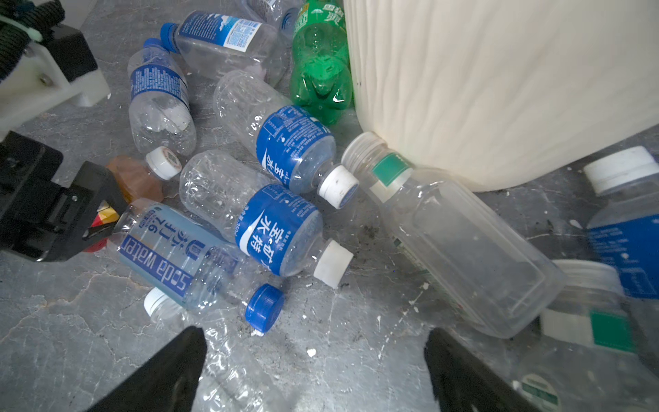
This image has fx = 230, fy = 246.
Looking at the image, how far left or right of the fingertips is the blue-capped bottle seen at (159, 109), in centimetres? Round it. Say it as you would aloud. left: seventeen centimetres
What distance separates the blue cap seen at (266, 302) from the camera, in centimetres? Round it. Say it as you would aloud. seventeen centimetres
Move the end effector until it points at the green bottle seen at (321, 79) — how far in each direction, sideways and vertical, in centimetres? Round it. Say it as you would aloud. right: one centimetre / up: nine centimetres
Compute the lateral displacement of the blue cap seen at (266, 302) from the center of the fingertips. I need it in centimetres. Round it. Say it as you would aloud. left: three centimetres
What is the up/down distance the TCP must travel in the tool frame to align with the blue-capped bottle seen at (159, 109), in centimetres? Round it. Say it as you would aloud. up: six centimetres
